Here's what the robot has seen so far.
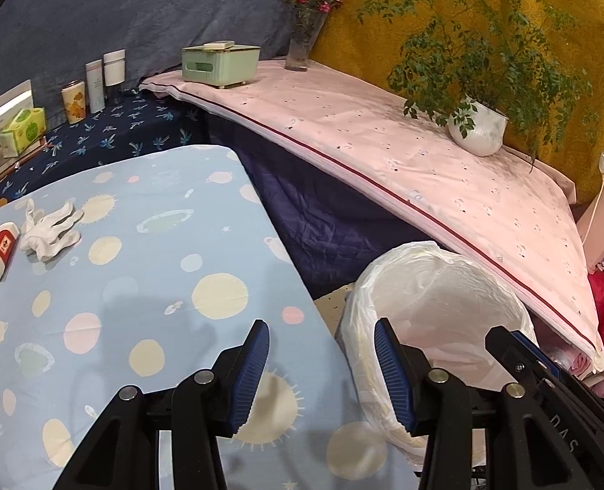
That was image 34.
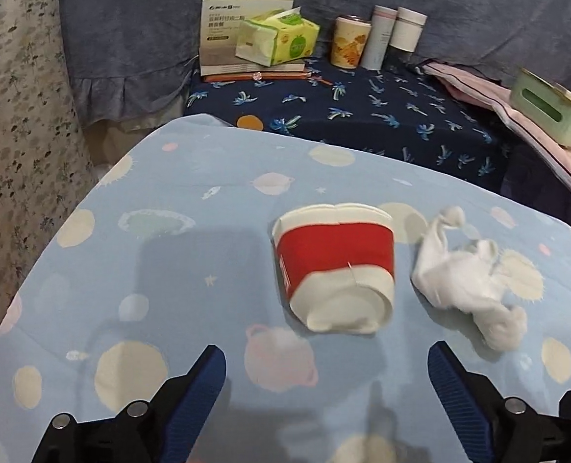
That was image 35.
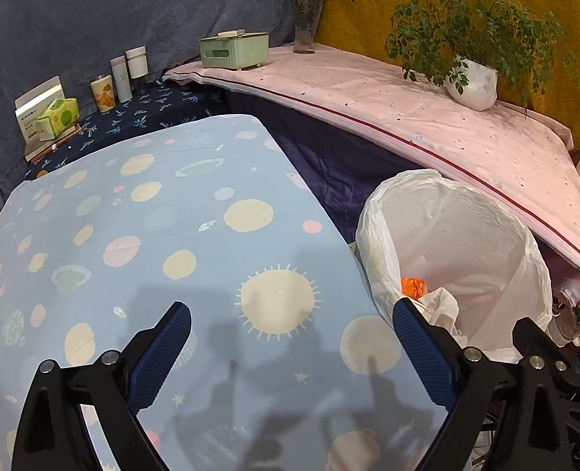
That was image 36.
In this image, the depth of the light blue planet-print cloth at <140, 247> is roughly 24.9 cm.
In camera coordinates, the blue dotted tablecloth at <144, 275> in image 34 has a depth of 24.3 cm.
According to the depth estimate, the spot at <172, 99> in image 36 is 70.7 cm from the camera.
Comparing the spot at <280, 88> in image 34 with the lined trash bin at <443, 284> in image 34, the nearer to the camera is the lined trash bin at <443, 284> in image 34.
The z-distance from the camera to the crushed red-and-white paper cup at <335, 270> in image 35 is 16.2 cm.
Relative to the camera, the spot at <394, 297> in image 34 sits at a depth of 34.2 cm.
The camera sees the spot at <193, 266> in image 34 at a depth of 26.2 cm.
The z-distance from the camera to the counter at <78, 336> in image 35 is 16.5 cm.
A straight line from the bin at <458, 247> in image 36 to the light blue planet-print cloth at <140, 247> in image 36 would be 43.2 cm long.
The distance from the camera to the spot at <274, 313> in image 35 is 18.8 cm.
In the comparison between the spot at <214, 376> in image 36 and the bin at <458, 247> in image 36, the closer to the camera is the spot at <214, 376> in image 36.
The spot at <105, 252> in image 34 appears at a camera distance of 25.4 cm.
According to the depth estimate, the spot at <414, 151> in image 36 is 35.7 cm from the camera.
